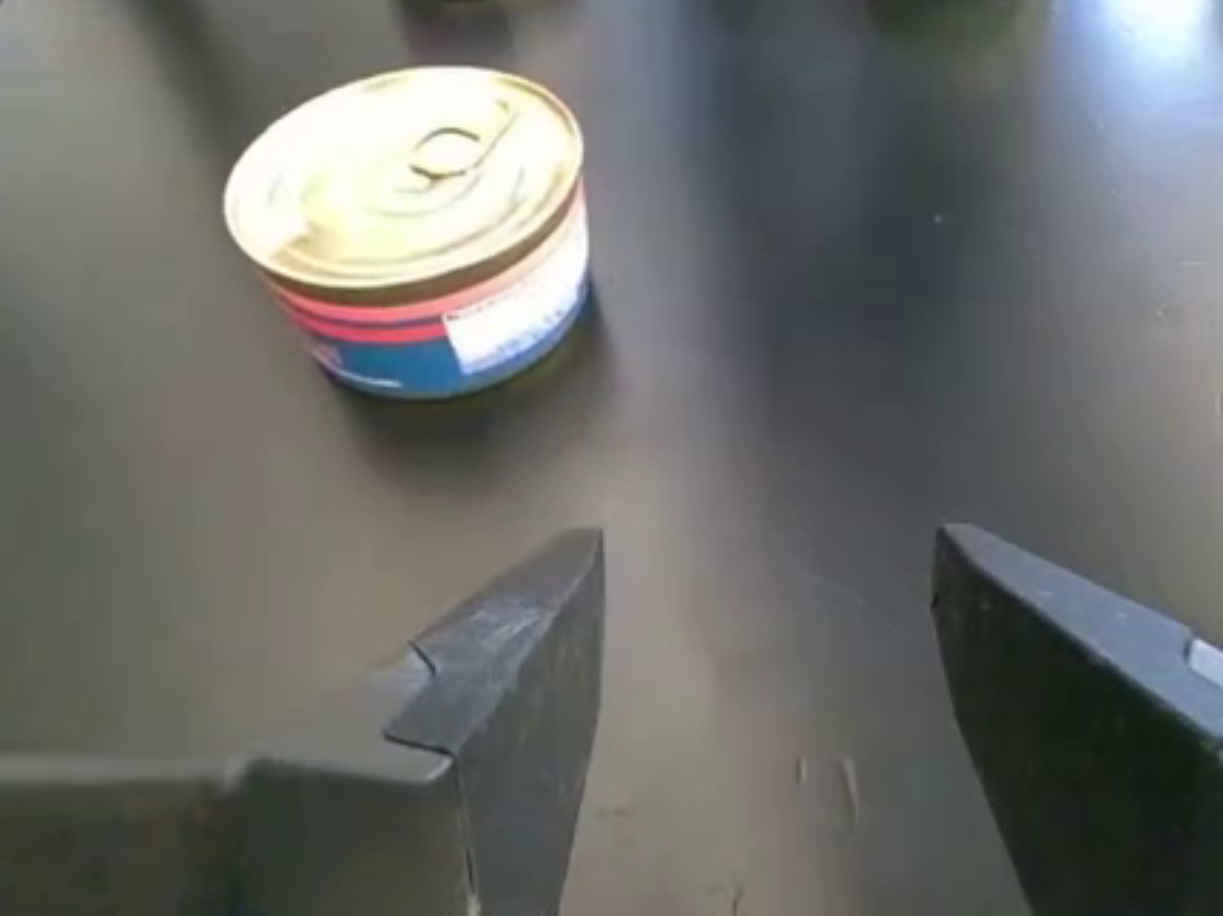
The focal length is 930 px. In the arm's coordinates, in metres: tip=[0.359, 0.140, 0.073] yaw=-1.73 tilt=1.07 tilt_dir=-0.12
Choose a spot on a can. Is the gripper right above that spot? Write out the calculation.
Can: pixel (402, 200)
Where the gripper would land: (786, 796)
Gap right in the image ≈ -0.083 m
Gap up in the image ≈ 0.124 m
Image right, in the arm's axes = (cos(yaw), sin(yaw)) = (cos(-1.73), sin(-1.73)) = (-0.159, -0.987)
Image up, in the arm's axes = (-sin(yaw), cos(yaw)) = (0.987, -0.159)
Move = gap right × image right + gap up × image up = -0.083 × (-0.159, -0.987) + 0.124 × (0.987, -0.159) = (0.136, 0.062) m
Goal = tip + move = (0.359, 0.140) + (0.136, 0.062) = (0.495, 0.202) m
Distance to move = √(0.136² + 0.062²) = 0.149 m
Lined up (within 0.02 m)? 0.149 ≥ 0.02, so no
